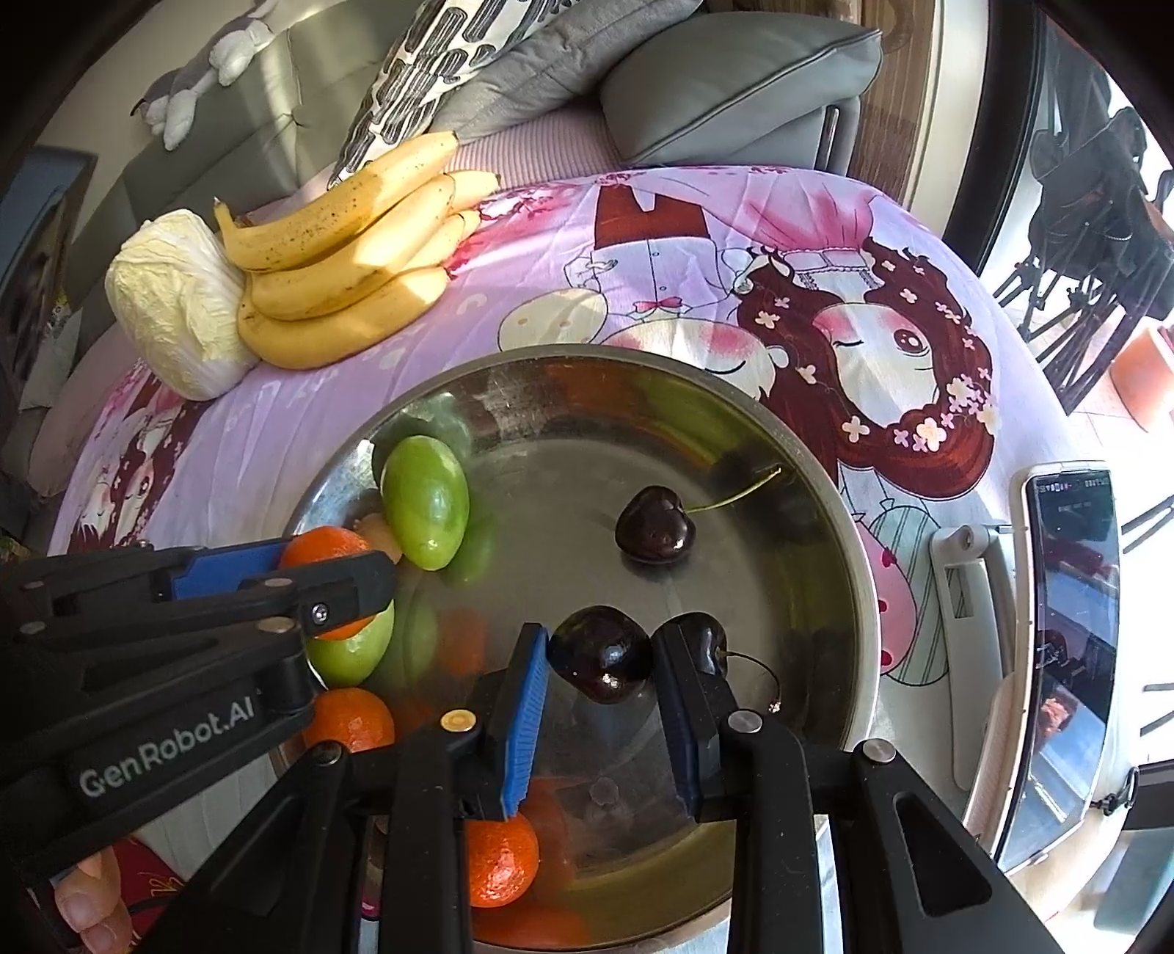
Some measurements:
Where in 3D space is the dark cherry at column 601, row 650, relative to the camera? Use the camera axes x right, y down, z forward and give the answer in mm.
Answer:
1, 34, 112
